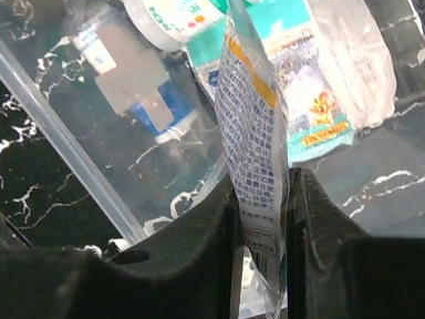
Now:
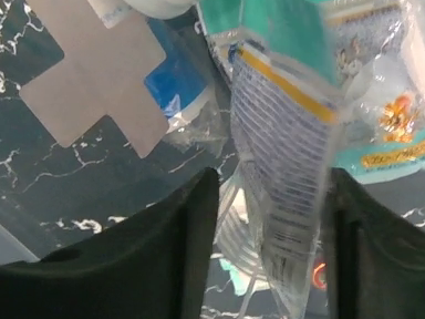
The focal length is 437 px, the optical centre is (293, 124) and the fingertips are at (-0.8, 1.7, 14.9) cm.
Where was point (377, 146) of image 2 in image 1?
[311, 129]
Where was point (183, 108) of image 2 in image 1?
[180, 120]
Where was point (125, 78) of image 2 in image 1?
[148, 84]
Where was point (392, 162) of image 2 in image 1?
[322, 139]
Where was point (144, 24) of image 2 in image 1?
[156, 56]
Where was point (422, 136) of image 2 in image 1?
[339, 119]
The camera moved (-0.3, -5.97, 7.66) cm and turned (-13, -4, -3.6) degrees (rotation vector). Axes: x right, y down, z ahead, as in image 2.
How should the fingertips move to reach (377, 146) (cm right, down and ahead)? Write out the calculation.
Same point in image 1: (311, 129)
Lens distortion: small
With the camera's turn undone = (311, 129) rotated by (13, 4, 3.6) degrees = (345, 30)
Disparity in y = 30 - 146 = -116 px
Pixels from centre = 30 - 124 = -94 px
Depth = (focal length * move down - pixels from centre * move ahead) / disparity = (437 * (-5.97) - (-94) * 7.66) / (-116) = (-2608.89 - (-720.04)) / (-116) = -1888.85 / (-116) = 16.3 cm
Right of the camera = (x - centre x) * depth / focal length = (377 - 293) * 16.3 / 437 = 3.1 cm
Down from the camera = (y - centre y) * depth / focal length = (146 - 124) * 16.3 / 437 = 0.8 cm
From the fingertips = (right, down, depth) - fingertips = (3.1, 0.8, 16.3) - (-0.8, 1.7, 14.9) = (3.9, -0.9, 1.4) cm
Between the fingers? maybe
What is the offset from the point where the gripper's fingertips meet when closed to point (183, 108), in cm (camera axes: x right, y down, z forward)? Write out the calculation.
Same point in image 1: (180, 120)
Lens distortion: small
With the camera's turn undone = (180, 120) rotated by (13, 4, 3.6) degrees = (213, 13)
Disparity in y = 13 - 108 = -95 px
Pixels from centre = 13 - 124 = -111 px
Depth = (focal length * move down - pixels from centre * move ahead) / disparity = (437 * (-5.97) - (-111) * 7.66) / (-95) = (-2608.89 - (-850.26)) / (-95) = -1758.63 / (-95) = 18.5 cm
Right of the camera = (x - centre x) * depth / focal length = (183 - 293) * 18.5 / 437 = -4.7 cm
Down from the camera = (y - centre y) * depth / focal length = (108 - 124) * 18.5 / 437 = -0.7 cm
From the fingertips = (right, down, depth) - fingertips = (-4.7, -0.7, 18.5) - (-0.8, 1.7, 14.9) = (-3.9, -2.4, 3.6) cm
Between the fingers? no
